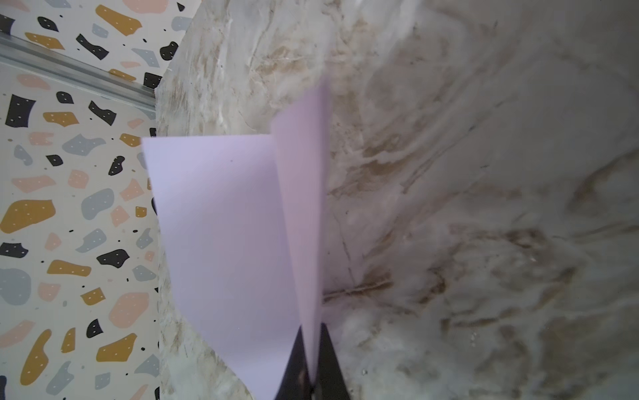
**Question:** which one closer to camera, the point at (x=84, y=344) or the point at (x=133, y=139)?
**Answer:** the point at (x=84, y=344)

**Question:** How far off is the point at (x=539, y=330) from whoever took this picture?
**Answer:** approximately 8.6 centimeters

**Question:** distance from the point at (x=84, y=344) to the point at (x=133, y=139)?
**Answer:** approximately 36.4 centimeters

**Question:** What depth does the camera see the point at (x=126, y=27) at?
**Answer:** approximately 37.2 centimeters

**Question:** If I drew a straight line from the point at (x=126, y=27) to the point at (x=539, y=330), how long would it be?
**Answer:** approximately 59.0 centimeters

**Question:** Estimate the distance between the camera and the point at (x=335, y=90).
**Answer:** approximately 15.6 centimeters

